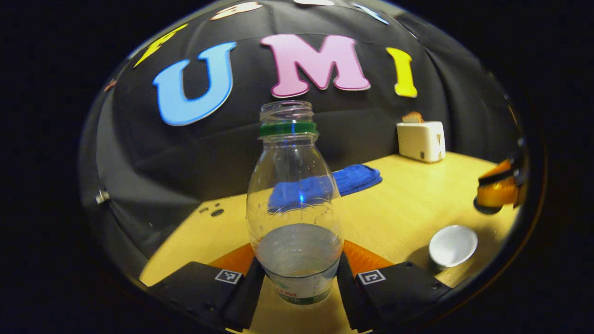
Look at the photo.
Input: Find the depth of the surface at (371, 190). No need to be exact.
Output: 36 centimetres
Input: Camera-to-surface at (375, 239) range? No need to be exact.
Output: 20 centimetres
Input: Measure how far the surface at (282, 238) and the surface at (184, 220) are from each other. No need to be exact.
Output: 54 centimetres
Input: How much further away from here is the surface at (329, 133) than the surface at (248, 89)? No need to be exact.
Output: 10 centimetres
